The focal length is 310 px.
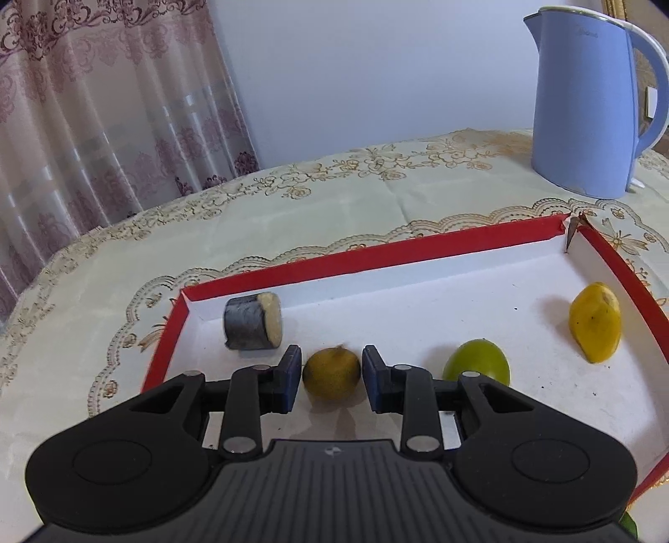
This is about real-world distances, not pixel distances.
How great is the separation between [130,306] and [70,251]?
356mm

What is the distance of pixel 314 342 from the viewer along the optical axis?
199 mm

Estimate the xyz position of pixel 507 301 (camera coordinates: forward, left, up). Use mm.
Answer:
(190, -119, -16)

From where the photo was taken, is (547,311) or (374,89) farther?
(374,89)

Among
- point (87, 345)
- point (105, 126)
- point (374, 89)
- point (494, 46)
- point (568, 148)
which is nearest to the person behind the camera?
point (87, 345)

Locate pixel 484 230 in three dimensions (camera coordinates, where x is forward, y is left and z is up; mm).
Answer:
(204, -108, 34)

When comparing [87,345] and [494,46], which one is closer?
[87,345]

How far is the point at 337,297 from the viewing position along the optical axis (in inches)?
8.81

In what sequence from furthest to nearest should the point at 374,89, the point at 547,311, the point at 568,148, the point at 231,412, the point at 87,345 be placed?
the point at 374,89, the point at 568,148, the point at 87,345, the point at 547,311, the point at 231,412

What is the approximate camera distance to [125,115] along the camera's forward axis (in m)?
0.657

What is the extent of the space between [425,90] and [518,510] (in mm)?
1054

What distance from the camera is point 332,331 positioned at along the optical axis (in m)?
0.203

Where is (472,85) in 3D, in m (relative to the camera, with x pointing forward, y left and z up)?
(0.772, -0.438, 0.602)

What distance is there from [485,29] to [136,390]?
1111 millimetres

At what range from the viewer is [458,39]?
680 mm

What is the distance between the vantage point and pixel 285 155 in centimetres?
114.1

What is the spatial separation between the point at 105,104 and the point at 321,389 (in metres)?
0.914

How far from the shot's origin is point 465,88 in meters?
0.790

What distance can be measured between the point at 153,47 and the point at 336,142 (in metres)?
0.752

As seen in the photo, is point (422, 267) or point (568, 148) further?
point (568, 148)

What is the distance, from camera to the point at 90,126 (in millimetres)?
573

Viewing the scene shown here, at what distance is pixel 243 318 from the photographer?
0.622 feet

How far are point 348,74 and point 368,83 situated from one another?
76 mm
